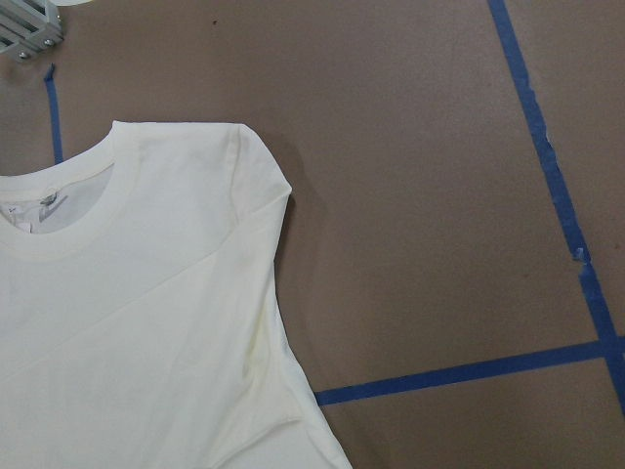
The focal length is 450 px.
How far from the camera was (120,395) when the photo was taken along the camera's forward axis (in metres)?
0.37

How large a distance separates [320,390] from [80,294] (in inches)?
9.18

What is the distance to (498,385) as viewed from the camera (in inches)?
11.29

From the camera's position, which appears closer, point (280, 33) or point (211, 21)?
point (280, 33)

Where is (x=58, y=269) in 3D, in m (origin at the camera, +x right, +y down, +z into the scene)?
(-0.234, 0.033, 0.412)

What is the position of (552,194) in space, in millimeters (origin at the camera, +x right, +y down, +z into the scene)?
(154, -25, 292)

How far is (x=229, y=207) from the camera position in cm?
36.4

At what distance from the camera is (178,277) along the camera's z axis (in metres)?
0.37

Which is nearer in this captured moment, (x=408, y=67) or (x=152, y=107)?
(x=408, y=67)

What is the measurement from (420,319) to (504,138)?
5.34 inches

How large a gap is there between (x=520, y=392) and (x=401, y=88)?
0.728ft

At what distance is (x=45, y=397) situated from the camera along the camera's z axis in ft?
1.30

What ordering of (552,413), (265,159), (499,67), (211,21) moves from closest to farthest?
(552,413)
(499,67)
(265,159)
(211,21)

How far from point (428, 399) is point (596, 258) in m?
0.14

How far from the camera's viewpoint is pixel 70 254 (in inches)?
16.15

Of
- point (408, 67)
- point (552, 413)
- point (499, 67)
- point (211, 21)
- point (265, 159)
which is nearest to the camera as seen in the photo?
point (552, 413)

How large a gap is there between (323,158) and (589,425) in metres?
0.24

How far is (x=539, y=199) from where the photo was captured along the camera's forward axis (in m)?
0.29

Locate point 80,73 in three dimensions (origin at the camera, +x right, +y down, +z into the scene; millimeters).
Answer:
(-226, -154, 437)

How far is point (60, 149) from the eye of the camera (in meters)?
0.43

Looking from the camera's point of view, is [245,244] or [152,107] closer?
[245,244]

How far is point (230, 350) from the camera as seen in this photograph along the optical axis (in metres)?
0.34

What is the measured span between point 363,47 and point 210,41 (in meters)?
0.14
